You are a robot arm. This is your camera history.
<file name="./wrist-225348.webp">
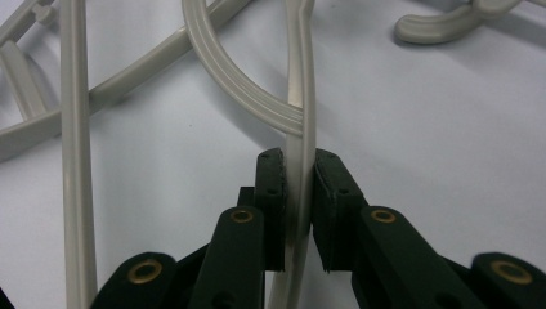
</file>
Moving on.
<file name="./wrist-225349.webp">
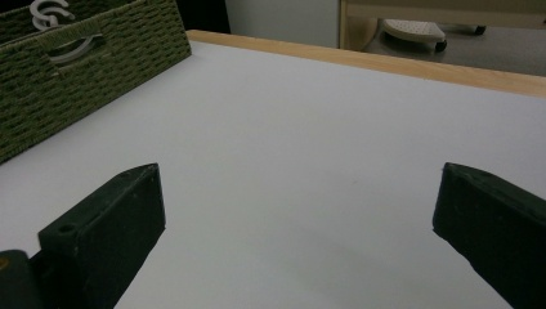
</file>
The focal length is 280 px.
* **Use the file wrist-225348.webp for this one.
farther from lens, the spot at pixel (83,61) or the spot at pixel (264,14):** the spot at pixel (264,14)
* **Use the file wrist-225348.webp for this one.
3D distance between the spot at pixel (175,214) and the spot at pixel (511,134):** 0.140 metres
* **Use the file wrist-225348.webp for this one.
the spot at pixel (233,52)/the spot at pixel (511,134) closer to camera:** the spot at pixel (511,134)
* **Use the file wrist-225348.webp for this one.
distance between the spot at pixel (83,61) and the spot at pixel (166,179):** 0.056 metres
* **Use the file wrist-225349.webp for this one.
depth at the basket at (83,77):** 0.416 metres
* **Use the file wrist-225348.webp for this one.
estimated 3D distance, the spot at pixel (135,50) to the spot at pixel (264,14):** 0.068 metres
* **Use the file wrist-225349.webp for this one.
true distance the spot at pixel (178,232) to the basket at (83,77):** 0.314 metres
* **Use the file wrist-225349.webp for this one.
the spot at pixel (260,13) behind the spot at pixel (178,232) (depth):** 1.351 metres
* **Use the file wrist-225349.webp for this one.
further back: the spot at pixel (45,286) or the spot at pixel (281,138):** the spot at pixel (281,138)
